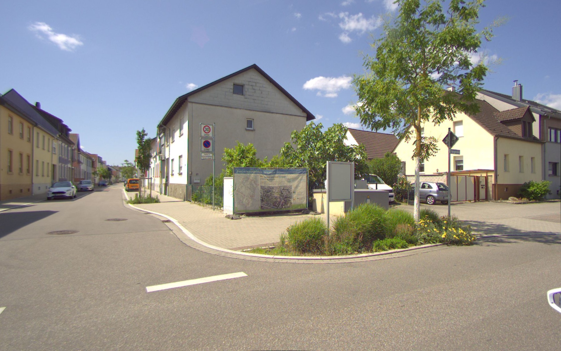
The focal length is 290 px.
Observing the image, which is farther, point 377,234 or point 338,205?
point 338,205

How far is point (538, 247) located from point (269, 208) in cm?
860

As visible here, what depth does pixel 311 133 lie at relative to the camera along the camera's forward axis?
16423 millimetres

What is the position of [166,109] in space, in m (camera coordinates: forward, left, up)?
(23.83, 9.60, 5.43)

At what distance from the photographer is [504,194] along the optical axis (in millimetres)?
24284

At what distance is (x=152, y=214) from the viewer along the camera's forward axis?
1304 centimetres

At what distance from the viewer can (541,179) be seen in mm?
27681

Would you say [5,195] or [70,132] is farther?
[70,132]

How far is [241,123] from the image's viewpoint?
22.8 metres

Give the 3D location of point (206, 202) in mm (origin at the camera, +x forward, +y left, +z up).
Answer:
(16199, 4279, -1349)

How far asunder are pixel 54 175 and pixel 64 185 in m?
19.1

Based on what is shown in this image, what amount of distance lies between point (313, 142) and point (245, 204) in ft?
17.2

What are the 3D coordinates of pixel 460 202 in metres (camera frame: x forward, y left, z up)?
(19.07, -11.78, -1.60)

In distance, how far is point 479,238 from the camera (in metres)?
8.41

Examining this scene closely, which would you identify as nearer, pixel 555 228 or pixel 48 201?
pixel 555 228

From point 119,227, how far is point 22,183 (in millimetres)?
24650

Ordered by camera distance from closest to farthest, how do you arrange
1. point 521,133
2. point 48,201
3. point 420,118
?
1. point 420,118
2. point 48,201
3. point 521,133

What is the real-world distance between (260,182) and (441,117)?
713cm

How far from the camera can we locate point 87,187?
41.9 meters

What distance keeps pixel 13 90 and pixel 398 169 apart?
4739 cm

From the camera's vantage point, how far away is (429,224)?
8087 millimetres

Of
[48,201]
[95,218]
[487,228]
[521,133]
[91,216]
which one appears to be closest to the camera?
[487,228]

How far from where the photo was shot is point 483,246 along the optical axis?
7.22 meters
